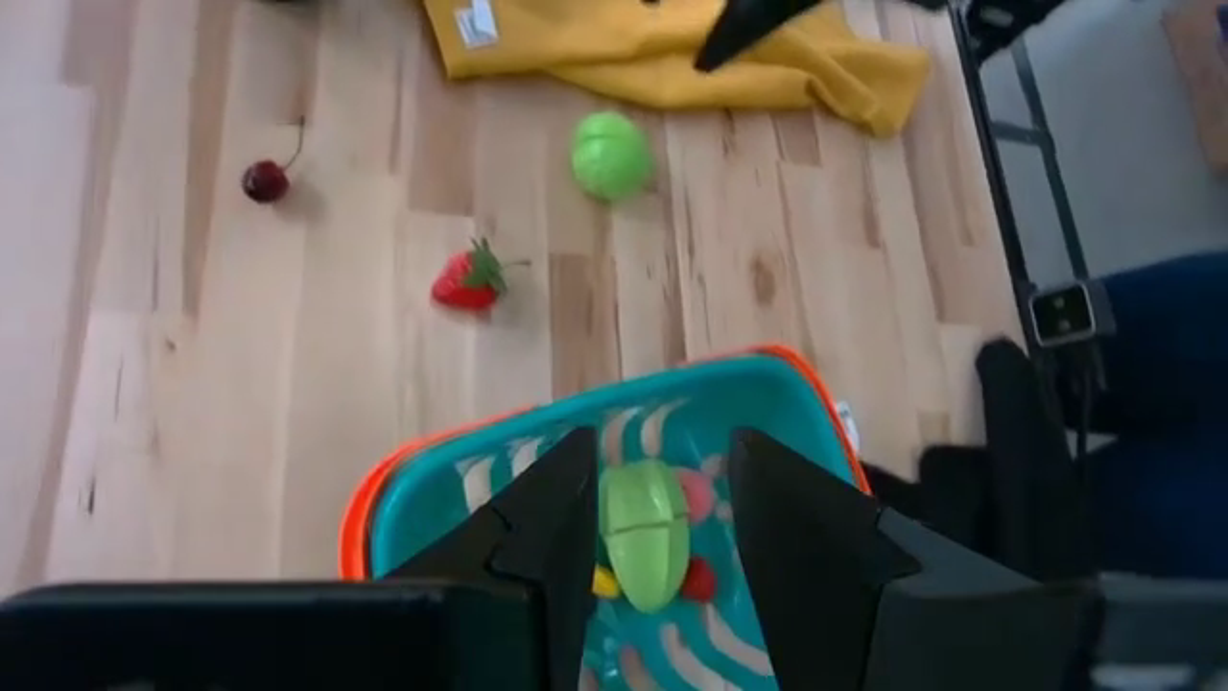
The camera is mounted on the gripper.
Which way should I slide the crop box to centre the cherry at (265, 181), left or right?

Left

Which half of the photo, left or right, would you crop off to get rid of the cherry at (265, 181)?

Left

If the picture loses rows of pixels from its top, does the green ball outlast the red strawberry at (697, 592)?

No

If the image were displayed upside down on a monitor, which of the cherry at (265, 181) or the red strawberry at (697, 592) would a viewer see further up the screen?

The red strawberry

